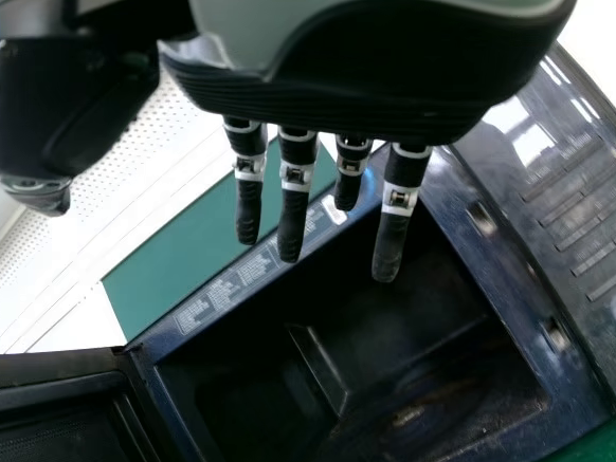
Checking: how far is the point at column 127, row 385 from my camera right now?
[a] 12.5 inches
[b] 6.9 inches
[a]
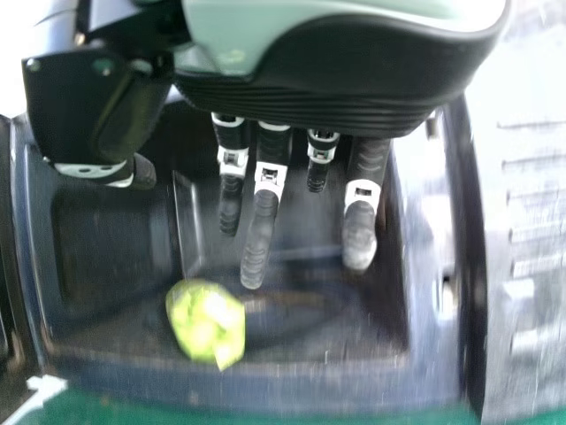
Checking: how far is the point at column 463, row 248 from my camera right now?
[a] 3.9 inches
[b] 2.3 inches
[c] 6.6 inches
[c]
